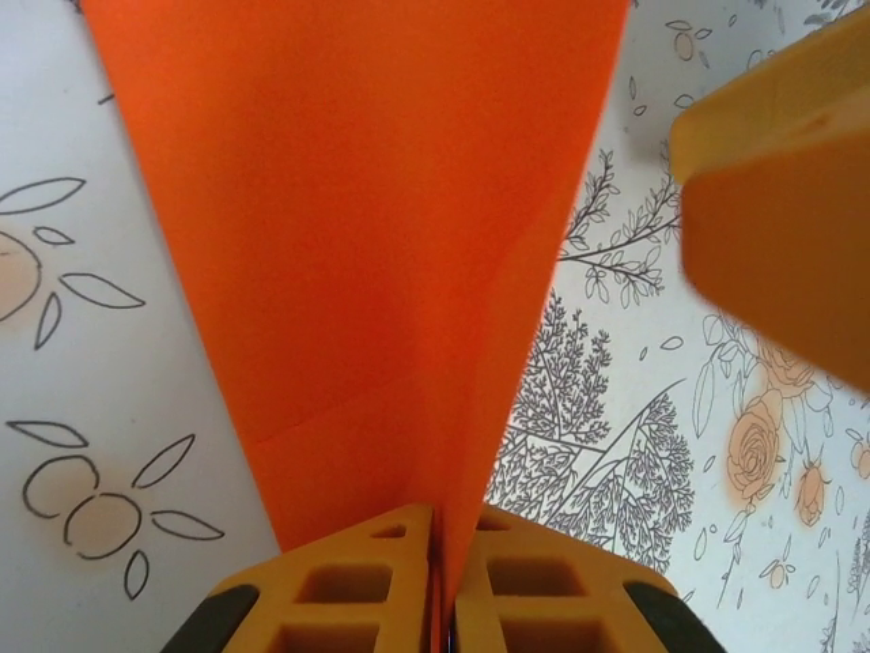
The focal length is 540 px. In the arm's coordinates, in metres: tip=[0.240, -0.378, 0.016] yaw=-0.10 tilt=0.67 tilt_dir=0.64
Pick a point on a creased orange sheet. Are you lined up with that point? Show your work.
Creased orange sheet: pixel (363, 163)
Where the gripper would land if it went straight down: (416, 511)
Gap right in the image ≈ -0.013 m
Gap up in the image ≈ 0.062 m
Image right, in the arm's axes = (cos(yaw), sin(yaw)) = (cos(-0.10), sin(-0.10)) = (0.995, -0.100)
Image up, in the arm's axes = (-sin(yaw), cos(yaw)) = (0.100, 0.995)
Move = gap right * image right + gap up * image up = -0.013 * (0.995, -0.100) + 0.062 * (0.100, 0.995) = (-0.007, 0.063) m
Target = tip + move = (0.240, -0.378) + (-0.007, 0.063) = (0.233, -0.315) m
Distance to move = sqrt((-0.007)^2 + 0.063^2) = 0.063 m
Lined up (within 0.02 m)? 0.063 >= 0.02, so no
